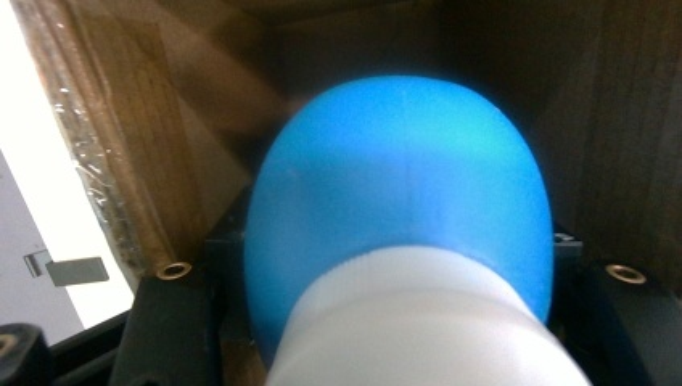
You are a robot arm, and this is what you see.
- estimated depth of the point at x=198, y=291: 6.8 centimeters
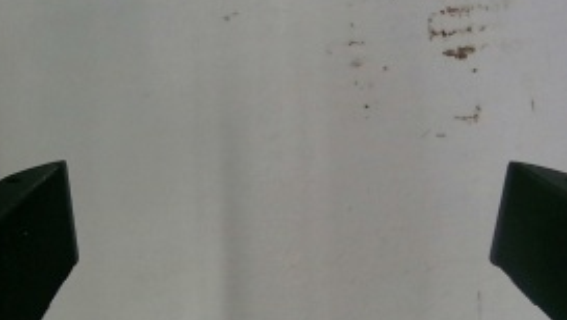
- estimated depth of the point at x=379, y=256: 23.6 centimeters
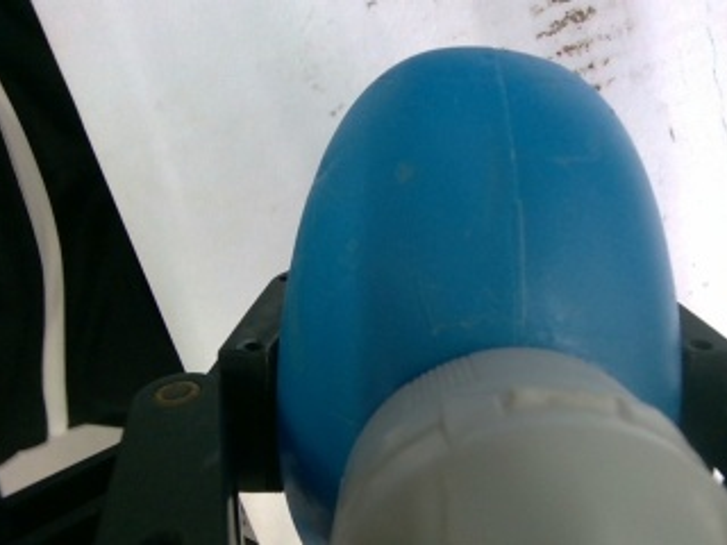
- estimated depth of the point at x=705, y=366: 7.6 centimeters
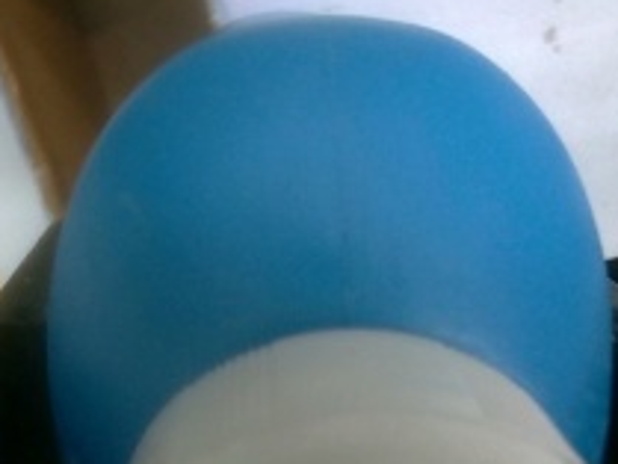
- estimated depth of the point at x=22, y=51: 28.7 centimeters
